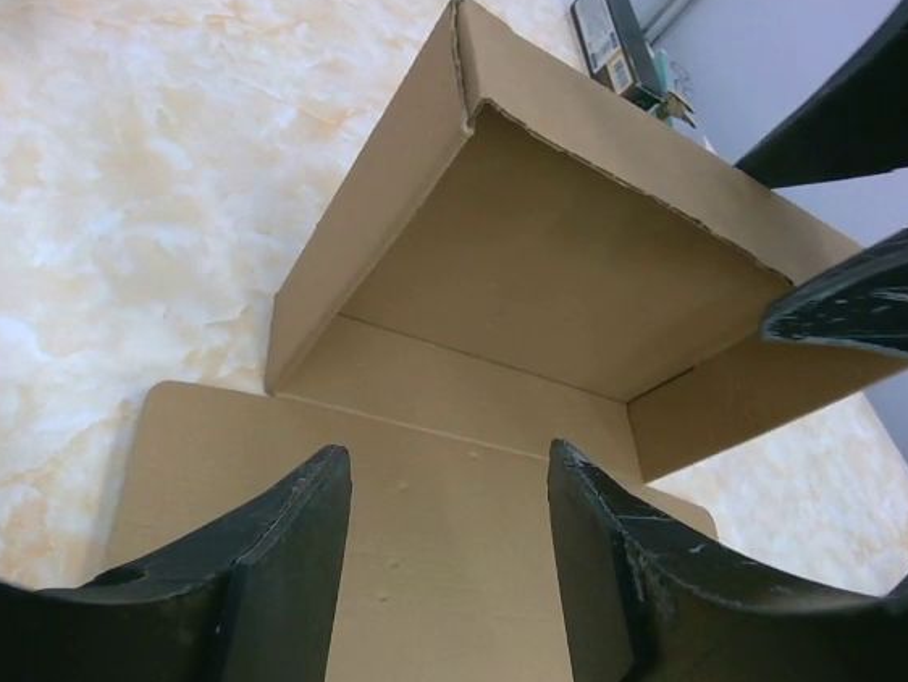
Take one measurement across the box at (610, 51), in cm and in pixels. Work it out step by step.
Physical size ≈ 6.2 cm
Endpoints: (585, 62), (643, 38)
Apparent size = sqrt((643 - 585)^2 + (62 - 38)^2) = 63 px
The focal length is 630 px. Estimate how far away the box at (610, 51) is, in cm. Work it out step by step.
Depth = focal length * physical size / apparent size = 630 * 6.2 / 63 = 62.0 cm
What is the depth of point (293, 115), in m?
0.404
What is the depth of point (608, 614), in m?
0.091
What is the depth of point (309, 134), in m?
0.405
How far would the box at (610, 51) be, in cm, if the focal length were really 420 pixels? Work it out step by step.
Depth = focal length * physical size / apparent size = 420 * 6.2 / 63 = 41.3 cm
